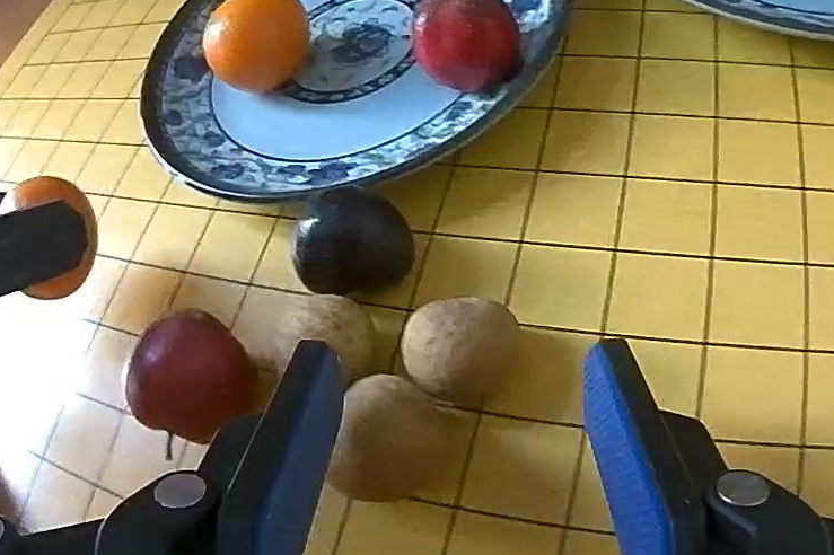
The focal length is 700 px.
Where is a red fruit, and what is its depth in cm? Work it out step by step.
Position in the image: (467, 40)
Endpoints: (412, 37), (519, 37)
Apparent span = 519 - 412 = 107 px
True span ≈ 2.9 cm
Distance from the camera = focal length · true span / apparent span = 700 · 2.9 / 107 = 19.0 cm
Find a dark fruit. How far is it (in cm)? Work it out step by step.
Position in the image: (354, 243)
Endpoints: (292, 248), (409, 231)
Apparent span = √((409 - 292)² + (248 - 231)²) = 118 px
True span ≈ 2.8 cm
Distance from the camera = focal length · true span / apparent span = 700 · 2.8 / 118 = 16.6 cm
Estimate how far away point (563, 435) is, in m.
0.140
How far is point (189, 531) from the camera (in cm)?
6.8
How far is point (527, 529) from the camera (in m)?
0.129
